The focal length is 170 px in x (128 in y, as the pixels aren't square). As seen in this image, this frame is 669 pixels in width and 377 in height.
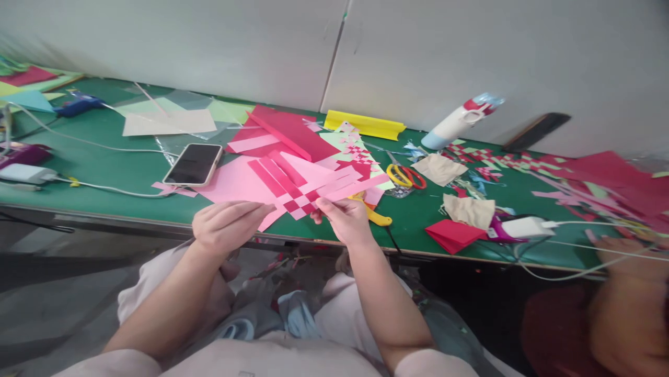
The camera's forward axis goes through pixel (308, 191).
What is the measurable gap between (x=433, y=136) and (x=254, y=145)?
0.557m

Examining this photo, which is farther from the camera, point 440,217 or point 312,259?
point 312,259

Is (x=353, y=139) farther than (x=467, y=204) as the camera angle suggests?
Yes

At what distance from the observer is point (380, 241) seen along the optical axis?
0.340 m

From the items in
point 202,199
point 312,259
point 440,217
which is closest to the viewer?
point 202,199

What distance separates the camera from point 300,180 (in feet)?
0.784

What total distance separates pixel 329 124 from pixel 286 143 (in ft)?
0.616

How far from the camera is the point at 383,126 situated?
1.791 ft

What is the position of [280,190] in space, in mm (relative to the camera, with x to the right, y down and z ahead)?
(-39, -1, 234)

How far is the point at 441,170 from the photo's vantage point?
0.490 m

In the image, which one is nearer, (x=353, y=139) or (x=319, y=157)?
(x=319, y=157)

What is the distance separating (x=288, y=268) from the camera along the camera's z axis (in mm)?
896

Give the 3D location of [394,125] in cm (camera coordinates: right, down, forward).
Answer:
(28.7, -28.9, 55.4)

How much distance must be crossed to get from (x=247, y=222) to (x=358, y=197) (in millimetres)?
253

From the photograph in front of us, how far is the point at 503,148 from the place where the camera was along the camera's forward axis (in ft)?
2.029

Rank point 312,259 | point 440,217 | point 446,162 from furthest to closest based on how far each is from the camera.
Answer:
point 312,259 → point 446,162 → point 440,217

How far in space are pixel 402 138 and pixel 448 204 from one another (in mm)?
335

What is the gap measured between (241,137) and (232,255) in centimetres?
60.0

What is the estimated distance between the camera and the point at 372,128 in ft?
1.778

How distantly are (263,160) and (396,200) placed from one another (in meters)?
0.332

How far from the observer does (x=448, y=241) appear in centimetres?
33.2

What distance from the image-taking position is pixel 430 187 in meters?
0.457

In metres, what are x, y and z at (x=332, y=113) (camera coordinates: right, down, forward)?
(0.079, -0.333, 0.545)
